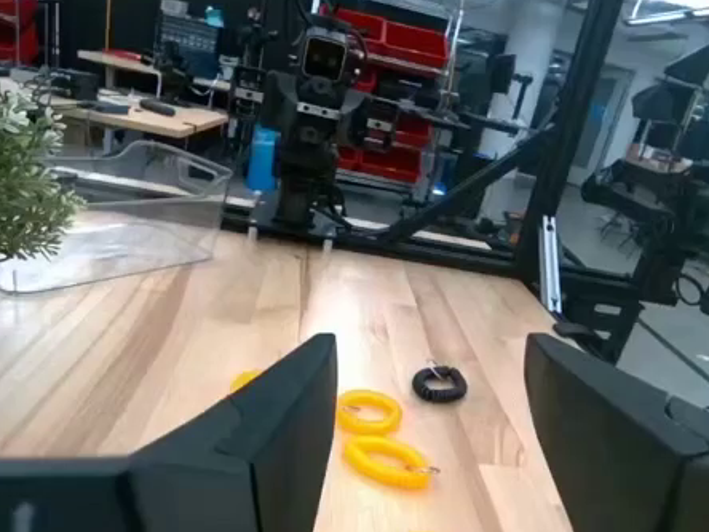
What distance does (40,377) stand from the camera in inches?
14.94

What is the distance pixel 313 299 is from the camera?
0.593 metres

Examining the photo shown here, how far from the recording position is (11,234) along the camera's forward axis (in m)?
0.326

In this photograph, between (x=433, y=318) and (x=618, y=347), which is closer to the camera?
(x=433, y=318)

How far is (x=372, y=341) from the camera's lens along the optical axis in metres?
0.527

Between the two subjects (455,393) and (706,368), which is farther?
(706,368)

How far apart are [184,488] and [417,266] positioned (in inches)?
28.96

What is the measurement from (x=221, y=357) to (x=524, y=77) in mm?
4299

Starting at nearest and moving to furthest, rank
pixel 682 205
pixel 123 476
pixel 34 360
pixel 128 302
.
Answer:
pixel 123 476
pixel 34 360
pixel 128 302
pixel 682 205

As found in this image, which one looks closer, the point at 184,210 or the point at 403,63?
the point at 184,210

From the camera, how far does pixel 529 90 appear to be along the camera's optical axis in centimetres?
417.0

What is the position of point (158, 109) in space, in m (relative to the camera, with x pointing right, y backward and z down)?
(-0.807, -2.194, -0.648)

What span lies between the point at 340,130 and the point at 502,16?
410.7 cm

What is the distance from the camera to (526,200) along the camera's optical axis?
0.877 metres

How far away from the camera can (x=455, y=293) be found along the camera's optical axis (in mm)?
702

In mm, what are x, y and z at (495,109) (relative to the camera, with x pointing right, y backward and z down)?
(1092, -3925, -1206)

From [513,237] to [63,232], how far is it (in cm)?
71.8

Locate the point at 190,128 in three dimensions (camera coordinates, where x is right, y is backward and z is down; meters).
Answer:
(-0.611, -1.982, -0.515)

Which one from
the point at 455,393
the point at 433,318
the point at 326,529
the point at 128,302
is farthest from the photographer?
the point at 433,318

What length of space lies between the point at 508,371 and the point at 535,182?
0.371 metres

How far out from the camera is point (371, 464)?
0.349 meters

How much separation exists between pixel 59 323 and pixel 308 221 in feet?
1.278

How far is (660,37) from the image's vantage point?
422.6cm
